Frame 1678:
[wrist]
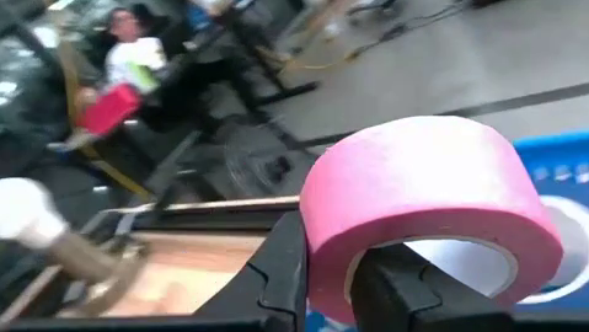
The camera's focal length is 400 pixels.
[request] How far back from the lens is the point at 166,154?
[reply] 3.42m
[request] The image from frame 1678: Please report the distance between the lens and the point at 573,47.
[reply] 1.74m
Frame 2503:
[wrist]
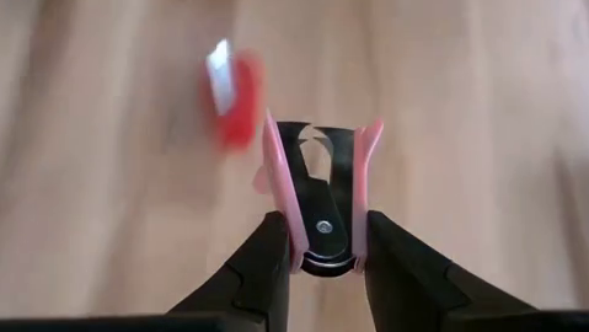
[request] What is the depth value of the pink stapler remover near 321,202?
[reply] 0.11m
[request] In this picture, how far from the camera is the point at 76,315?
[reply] 0.14m
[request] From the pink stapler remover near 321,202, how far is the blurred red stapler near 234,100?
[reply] 0.08m
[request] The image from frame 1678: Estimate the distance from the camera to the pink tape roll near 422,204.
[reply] 0.08m
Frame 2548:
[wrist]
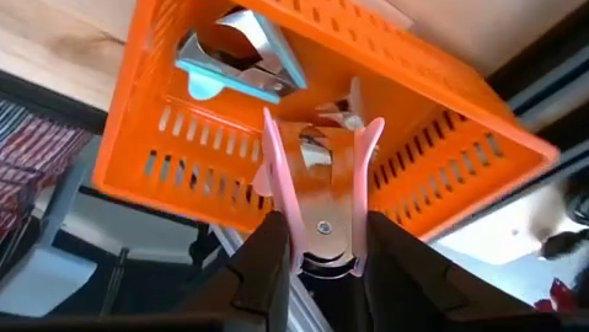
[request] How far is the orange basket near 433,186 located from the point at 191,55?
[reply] 0.13m
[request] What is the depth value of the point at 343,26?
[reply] 0.12m
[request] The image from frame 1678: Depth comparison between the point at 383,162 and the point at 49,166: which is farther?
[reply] The point at 49,166
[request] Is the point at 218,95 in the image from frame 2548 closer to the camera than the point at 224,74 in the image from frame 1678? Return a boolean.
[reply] True
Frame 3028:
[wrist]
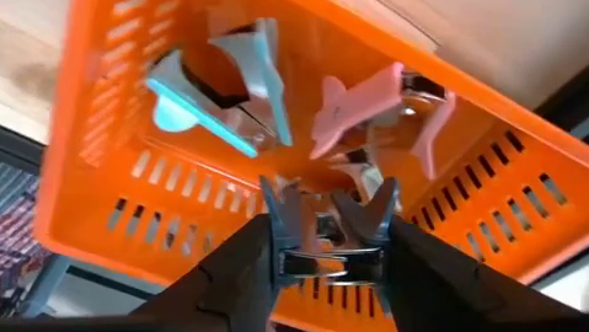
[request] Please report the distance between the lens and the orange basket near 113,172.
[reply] 0.14m
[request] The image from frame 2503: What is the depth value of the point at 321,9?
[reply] 0.21m
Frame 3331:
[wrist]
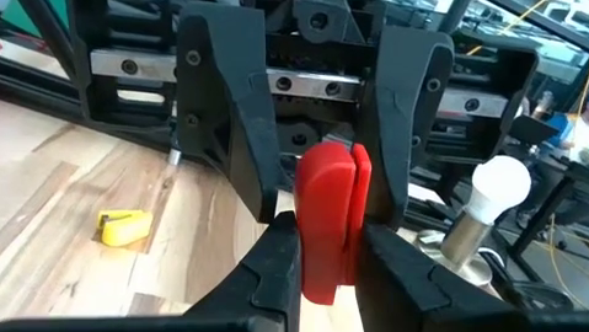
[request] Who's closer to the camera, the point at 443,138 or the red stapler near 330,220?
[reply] The red stapler near 330,220
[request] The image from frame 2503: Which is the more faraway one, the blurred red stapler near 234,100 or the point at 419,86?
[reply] The point at 419,86
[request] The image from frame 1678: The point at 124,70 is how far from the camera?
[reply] 2.12m
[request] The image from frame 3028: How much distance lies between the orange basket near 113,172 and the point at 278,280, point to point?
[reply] 0.08m
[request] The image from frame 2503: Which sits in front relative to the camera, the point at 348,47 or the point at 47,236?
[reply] The point at 47,236
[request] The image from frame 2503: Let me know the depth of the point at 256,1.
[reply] 0.20m
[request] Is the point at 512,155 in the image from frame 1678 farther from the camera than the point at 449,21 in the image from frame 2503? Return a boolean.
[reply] False
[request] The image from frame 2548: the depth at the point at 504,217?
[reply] 0.28m
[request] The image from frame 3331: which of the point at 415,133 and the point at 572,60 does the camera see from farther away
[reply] The point at 572,60
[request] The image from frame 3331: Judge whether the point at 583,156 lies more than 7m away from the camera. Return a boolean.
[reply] False
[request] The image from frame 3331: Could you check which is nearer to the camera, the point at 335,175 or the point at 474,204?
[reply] The point at 335,175
